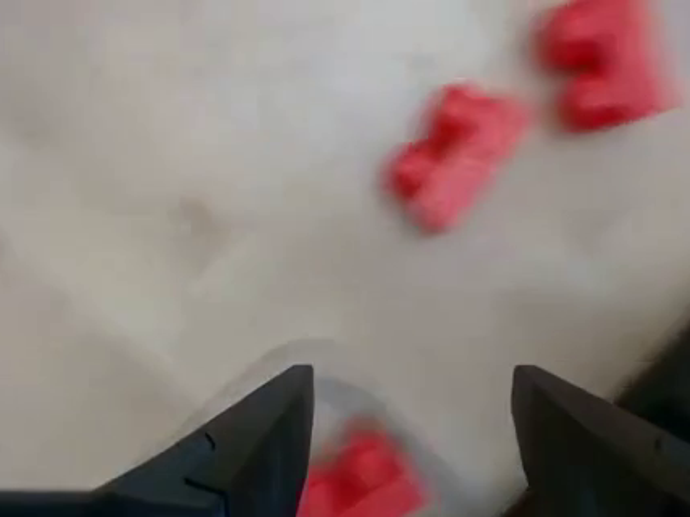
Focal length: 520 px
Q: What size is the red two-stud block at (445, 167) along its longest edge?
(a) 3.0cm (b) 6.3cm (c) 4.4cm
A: (b) 6.3cm
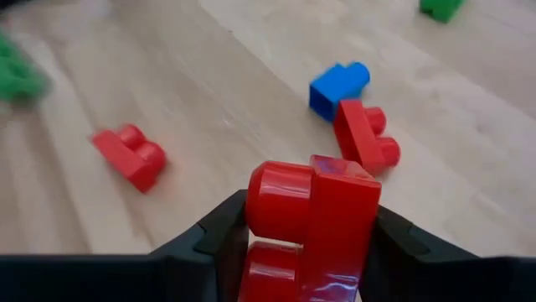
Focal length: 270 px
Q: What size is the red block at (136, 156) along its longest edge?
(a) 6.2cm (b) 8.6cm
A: (a) 6.2cm
